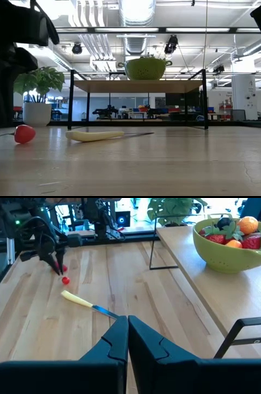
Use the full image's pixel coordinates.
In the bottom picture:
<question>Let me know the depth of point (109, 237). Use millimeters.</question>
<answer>776 millimeters.</answer>
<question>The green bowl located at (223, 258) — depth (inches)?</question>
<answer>12.1 inches.</answer>
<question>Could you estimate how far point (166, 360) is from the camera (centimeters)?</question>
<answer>6.0 centimeters.</answer>
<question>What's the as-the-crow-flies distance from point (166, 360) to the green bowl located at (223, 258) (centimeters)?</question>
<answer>29.8 centimeters.</answer>
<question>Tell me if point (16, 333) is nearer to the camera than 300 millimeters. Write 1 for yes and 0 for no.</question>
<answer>0</answer>
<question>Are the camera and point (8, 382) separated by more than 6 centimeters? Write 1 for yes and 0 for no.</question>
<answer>0</answer>
